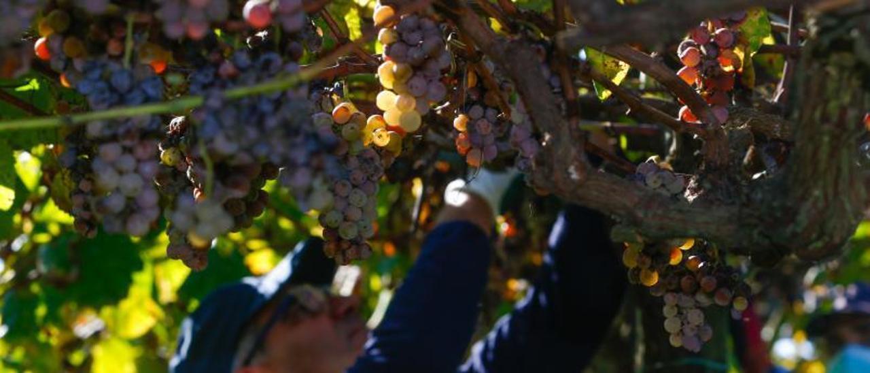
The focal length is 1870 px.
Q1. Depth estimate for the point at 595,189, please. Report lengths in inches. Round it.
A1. around 52 inches

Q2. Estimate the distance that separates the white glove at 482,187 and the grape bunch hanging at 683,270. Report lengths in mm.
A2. around 761 millimetres

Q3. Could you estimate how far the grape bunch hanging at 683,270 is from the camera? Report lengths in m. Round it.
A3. around 1.57 metres

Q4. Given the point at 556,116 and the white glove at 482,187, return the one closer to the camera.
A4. the point at 556,116

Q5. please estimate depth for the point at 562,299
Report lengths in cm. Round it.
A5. around 228 centimetres

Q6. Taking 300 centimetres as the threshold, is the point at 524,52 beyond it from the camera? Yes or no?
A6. no

